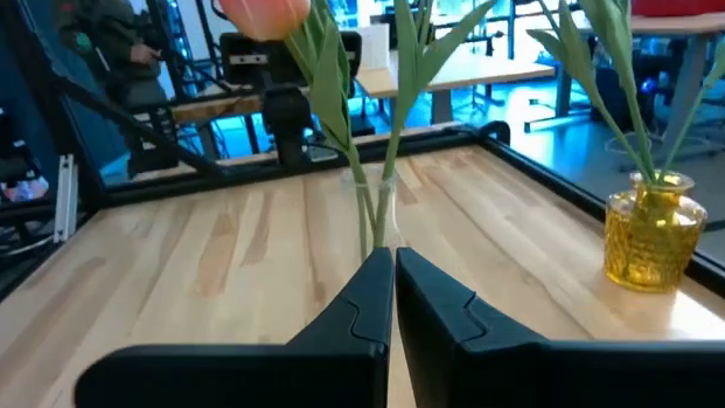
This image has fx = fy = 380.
Input: From this vantage point, how far off is the spot at (295, 154)?
A. 0.414 metres
B. 0.719 metres
Output: B
Input: What distance is the spot at (466, 242) from the camera at?
A. 0.678 metres
B. 0.453 metres
Output: B
Input: At what distance from the camera does the spot at (236, 303) appear?
A. 0.891 metres
B. 0.401 metres
C. 0.597 metres
Output: B
Input: Please tell me the depth of the spot at (576, 106) as seen from the camera.
A. 3.625 metres
B. 6.567 metres
Output: A
Input: So which is further, the spot at (452, 132) or the spot at (690, 165)?
A. the spot at (690, 165)
B. the spot at (452, 132)
Output: A
